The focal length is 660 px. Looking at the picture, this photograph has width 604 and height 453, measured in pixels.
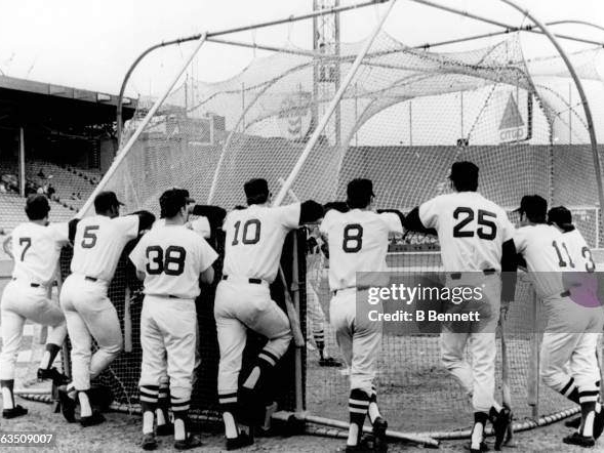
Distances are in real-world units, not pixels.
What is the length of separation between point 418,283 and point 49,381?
4.28m

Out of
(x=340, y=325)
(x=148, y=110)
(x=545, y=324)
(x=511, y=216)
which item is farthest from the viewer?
(x=511, y=216)

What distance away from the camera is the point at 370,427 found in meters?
5.22

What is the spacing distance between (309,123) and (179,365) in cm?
453

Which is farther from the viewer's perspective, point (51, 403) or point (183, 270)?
point (51, 403)

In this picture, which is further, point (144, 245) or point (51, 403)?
point (51, 403)

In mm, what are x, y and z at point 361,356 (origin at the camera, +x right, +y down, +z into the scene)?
(435, 949, 4849)

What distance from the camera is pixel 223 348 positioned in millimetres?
5119

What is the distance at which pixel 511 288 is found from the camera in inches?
207

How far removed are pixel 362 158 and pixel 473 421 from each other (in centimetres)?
505

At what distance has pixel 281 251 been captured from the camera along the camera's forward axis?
5.28m

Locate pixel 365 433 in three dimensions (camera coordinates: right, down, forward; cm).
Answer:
(49, 158, 508)

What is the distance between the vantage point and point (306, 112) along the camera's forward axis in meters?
8.79

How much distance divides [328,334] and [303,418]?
497 centimetres

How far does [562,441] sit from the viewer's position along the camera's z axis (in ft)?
16.4

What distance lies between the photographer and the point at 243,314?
502 centimetres

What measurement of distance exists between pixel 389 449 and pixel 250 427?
3.52 feet

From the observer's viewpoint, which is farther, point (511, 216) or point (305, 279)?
point (511, 216)

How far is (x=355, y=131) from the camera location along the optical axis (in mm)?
8010

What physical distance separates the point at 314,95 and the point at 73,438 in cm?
477

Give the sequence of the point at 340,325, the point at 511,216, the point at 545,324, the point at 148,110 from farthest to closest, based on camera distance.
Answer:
the point at 511,216 > the point at 148,110 > the point at 545,324 > the point at 340,325

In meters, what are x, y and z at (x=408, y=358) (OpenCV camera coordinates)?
(1.33, 1.64, 8.26)

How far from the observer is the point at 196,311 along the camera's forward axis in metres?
5.57
